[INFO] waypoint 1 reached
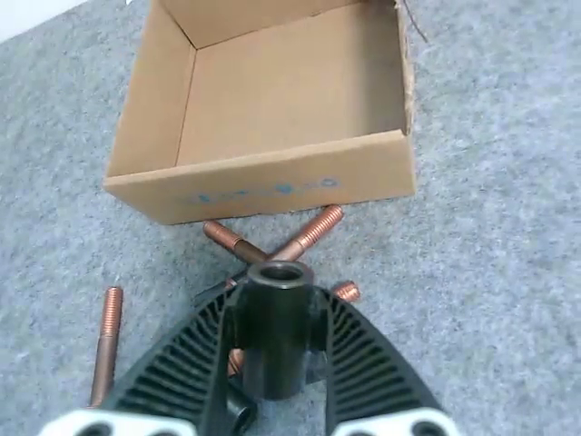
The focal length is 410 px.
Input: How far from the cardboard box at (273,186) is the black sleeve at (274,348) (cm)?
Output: Somewhere around 9.8 cm.
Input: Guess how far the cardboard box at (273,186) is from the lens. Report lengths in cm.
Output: I'd estimate 19.9 cm.
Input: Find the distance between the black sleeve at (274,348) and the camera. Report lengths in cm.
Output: 11.6 cm.
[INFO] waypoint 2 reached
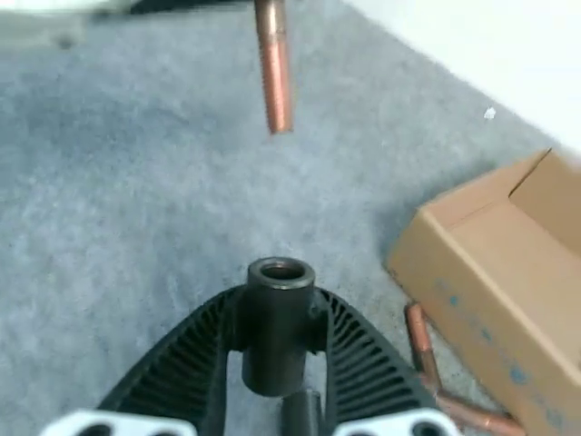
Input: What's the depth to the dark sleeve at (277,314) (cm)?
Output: Approximately 10.9 cm.
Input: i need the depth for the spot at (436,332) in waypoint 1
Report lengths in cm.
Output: 17.8 cm from the camera.
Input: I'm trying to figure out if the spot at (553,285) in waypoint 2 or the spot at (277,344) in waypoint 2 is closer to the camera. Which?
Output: Should be the spot at (277,344) in waypoint 2.
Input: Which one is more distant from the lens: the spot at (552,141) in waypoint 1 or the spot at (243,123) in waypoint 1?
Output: The farther one is the spot at (243,123) in waypoint 1.
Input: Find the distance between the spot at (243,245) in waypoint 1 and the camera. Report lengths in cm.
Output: Approximately 21.9 cm.
